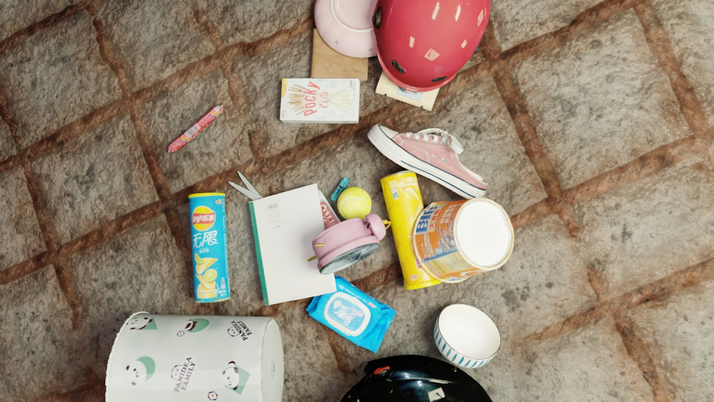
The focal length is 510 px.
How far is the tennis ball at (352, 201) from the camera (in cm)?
97.1
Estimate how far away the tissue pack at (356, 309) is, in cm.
96.6
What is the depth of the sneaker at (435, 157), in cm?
93.6
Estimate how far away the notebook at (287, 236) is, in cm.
98.2
